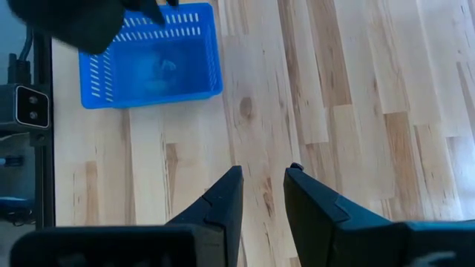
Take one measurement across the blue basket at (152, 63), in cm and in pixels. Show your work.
Physical size ~ 15.3 cm
Edge pixels: (79, 64), (217, 48)
Apparent size = sqrt((217 - 79)**2 + (64 - 48)**2) = 139 px
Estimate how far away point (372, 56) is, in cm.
35.6
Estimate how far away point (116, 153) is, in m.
0.305
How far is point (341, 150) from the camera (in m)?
0.333
